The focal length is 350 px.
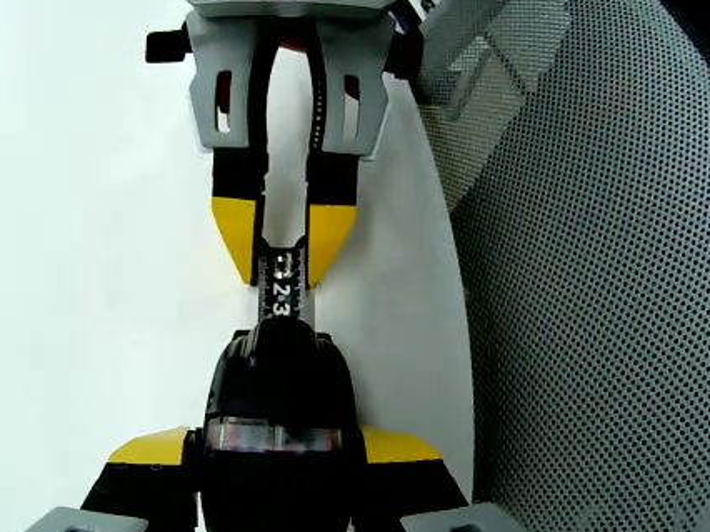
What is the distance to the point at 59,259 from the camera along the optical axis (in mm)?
162

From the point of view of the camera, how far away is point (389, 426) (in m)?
0.16

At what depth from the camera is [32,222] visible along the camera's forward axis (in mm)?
167

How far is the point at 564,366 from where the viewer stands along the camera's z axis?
16.3 cm

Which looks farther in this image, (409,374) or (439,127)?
(439,127)

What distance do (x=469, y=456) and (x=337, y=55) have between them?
0.20m

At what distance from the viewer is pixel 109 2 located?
29.1 cm

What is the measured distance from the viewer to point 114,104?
21.6 centimetres

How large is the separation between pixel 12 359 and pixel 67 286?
6.3cm

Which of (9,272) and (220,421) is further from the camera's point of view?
(9,272)

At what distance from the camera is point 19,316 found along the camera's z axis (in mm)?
143

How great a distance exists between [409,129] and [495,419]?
0.20 meters

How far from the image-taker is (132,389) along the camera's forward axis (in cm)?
14.6

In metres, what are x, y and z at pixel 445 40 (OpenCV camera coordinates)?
(0.089, -0.196, 0.263)

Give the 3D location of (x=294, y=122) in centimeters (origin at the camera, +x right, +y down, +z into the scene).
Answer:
(-4.0, -9.9, 22.9)

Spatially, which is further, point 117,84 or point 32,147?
point 117,84

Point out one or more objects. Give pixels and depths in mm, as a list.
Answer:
- tape measure [269, 421]: 83 mm

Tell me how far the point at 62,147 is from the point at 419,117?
0.28 metres
